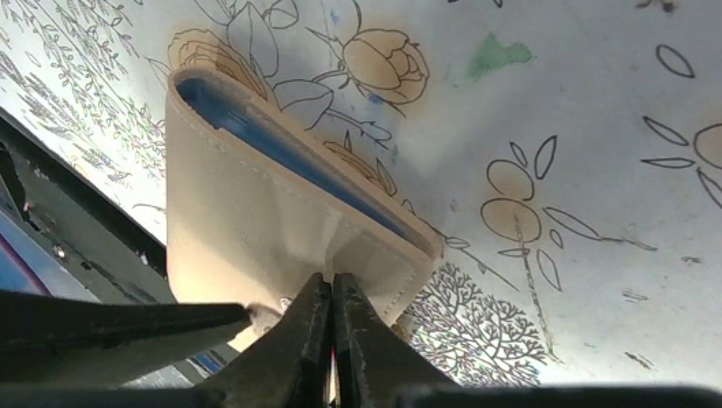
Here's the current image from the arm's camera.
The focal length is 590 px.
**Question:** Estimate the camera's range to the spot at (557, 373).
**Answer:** 14.0 centimetres

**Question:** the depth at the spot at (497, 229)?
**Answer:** 12.2 centimetres

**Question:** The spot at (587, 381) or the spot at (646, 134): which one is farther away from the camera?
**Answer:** The spot at (587, 381)

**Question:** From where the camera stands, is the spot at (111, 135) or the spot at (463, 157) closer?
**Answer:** The spot at (463, 157)

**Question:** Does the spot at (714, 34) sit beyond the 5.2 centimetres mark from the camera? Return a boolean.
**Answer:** True

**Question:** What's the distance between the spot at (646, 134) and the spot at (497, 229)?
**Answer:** 3.9 centimetres

